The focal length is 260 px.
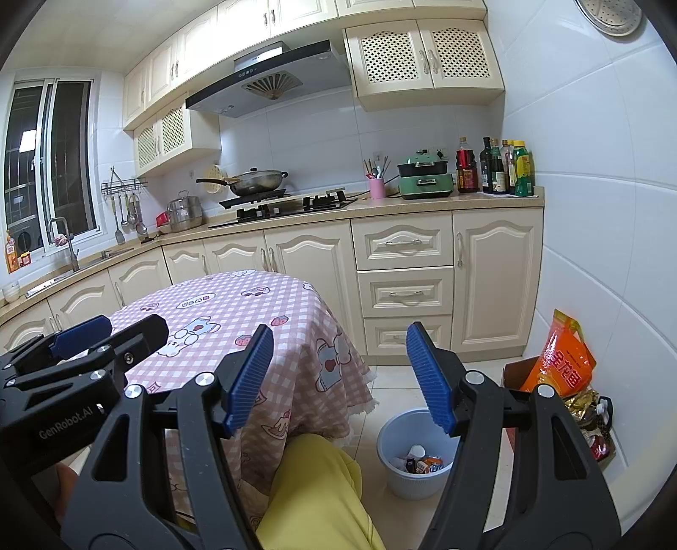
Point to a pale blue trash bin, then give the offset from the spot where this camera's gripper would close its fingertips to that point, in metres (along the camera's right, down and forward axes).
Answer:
[392, 440], offset (0.153, 0.500, 0.504)

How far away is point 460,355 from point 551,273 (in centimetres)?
58.1

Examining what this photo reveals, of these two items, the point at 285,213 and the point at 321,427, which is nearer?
the point at 321,427

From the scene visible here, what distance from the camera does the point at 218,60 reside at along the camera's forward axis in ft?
3.46

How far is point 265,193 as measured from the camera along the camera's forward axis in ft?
4.35

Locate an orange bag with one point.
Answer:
[563, 360]

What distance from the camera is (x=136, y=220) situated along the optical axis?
5.287 ft

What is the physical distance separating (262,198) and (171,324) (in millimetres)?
998

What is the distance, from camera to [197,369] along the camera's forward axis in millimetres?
279

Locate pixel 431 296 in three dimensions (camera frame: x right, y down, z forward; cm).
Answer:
(38.3, 15.1, 104.2)

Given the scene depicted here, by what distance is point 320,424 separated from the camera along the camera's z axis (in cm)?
40.1

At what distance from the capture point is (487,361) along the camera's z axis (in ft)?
3.54

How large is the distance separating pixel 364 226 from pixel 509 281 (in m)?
0.66

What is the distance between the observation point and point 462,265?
3.177ft

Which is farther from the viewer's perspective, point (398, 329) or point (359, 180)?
point (359, 180)

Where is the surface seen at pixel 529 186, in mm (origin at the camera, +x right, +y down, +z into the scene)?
(780, -306, 840)

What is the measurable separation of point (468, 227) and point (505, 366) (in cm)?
56.2

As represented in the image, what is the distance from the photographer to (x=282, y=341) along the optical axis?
1.081ft

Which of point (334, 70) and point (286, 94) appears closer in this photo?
point (334, 70)
